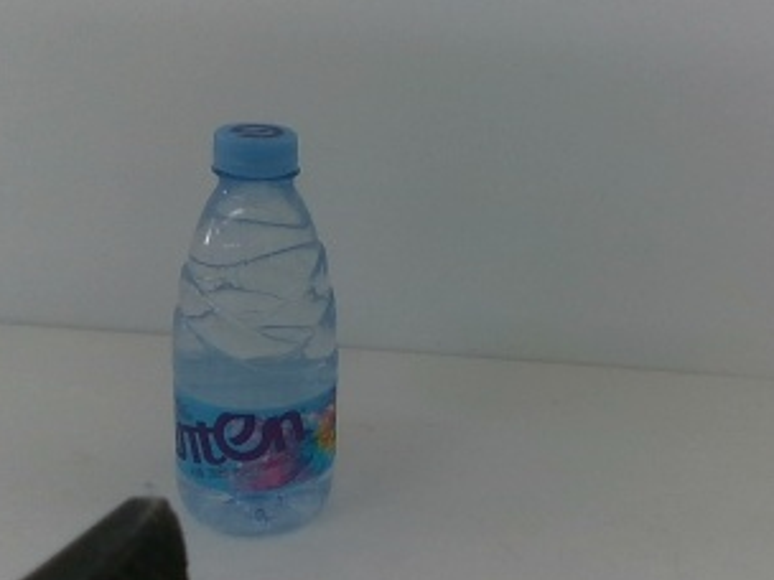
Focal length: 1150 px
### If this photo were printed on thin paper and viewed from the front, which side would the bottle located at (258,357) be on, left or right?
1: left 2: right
1

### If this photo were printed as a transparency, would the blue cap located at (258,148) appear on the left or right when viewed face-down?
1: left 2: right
2

